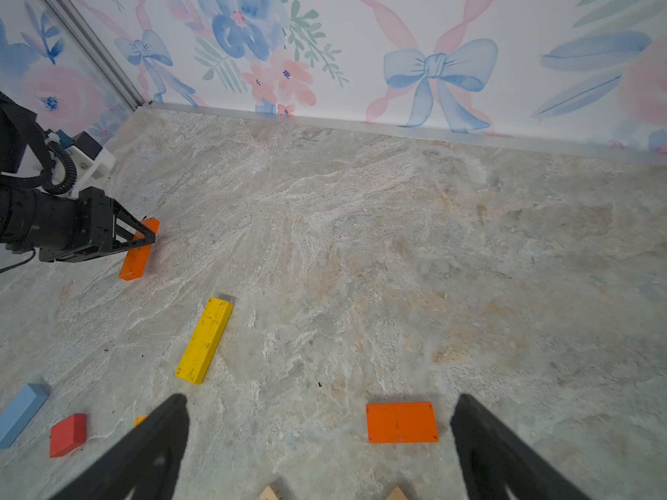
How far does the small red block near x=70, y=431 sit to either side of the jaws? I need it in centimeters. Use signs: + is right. -28.4
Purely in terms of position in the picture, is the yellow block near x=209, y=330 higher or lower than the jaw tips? higher
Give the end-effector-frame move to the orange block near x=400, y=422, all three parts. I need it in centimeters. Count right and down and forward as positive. (6.9, 15.5, 9.9)
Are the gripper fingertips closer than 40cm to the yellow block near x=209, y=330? yes
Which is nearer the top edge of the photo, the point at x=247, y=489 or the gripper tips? the gripper tips
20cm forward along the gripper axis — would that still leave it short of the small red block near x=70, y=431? no
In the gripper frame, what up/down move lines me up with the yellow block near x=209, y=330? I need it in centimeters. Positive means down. 14.1
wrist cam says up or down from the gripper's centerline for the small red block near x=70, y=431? down
